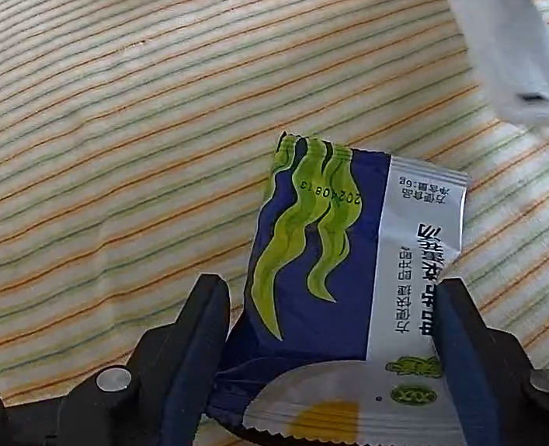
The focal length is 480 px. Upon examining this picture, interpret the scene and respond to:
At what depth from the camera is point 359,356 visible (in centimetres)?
10.8

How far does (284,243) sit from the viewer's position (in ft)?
0.43

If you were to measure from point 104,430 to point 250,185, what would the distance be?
106mm

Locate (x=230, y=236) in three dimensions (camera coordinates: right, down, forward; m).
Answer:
(-0.014, 0.004, 0.153)

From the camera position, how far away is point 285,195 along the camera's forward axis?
14.7 cm

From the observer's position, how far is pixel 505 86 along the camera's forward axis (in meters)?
0.15

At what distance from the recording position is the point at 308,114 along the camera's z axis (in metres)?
0.17

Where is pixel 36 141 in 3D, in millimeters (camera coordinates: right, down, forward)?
(-97, -30, 174)

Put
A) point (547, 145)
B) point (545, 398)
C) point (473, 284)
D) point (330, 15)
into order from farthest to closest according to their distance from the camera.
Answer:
1. point (330, 15)
2. point (547, 145)
3. point (473, 284)
4. point (545, 398)

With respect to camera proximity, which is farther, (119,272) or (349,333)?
(119,272)

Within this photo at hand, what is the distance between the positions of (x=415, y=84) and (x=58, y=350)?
0.533 ft

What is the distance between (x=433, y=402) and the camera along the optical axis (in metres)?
0.10

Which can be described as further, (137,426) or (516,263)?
(516,263)

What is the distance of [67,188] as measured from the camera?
0.539 ft

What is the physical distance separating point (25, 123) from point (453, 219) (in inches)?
6.71

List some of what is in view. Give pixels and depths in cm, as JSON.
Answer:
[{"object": "blue-and-white packet", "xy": [348, 267], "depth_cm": 12.5}]

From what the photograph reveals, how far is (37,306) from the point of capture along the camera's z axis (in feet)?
0.48

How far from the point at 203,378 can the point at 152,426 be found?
0.03m
